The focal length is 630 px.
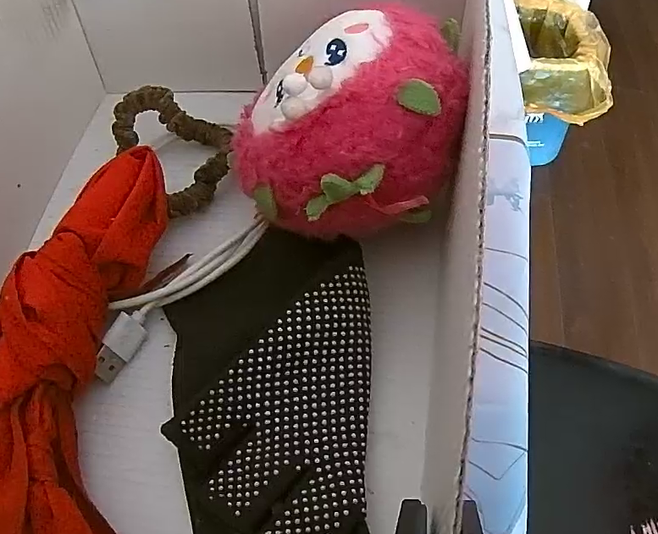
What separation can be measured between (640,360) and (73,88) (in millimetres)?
997

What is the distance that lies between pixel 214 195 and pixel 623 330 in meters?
0.953

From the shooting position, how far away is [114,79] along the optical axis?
0.337 meters

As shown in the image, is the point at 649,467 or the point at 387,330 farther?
the point at 649,467

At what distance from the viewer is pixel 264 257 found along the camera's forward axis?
258 millimetres

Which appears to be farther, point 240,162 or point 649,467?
point 649,467

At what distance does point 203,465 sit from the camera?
21.2 centimetres

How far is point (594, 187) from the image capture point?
1.236 meters

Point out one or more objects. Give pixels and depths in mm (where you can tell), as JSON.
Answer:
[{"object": "black dotted glove", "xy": [281, 401], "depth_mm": 218}, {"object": "red-and-white cardboard box", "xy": [472, 273]}, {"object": "red scarf", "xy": [47, 342], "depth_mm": 211}, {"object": "pink plush toy", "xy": [356, 138], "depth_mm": 200}, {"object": "white USB cable", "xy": [162, 300]}]

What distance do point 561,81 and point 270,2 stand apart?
88.1cm

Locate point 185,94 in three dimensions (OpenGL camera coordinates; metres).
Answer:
(-0.082, 0.097, -0.338)

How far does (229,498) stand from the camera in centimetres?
20.3

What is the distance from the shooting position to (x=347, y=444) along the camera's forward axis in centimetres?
21.2

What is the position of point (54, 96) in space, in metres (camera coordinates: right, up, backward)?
(-0.143, 0.090, -0.297)

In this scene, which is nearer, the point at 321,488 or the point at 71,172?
the point at 321,488

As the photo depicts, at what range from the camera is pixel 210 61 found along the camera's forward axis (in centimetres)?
31.9

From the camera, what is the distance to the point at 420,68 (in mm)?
203

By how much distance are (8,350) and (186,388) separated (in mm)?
70
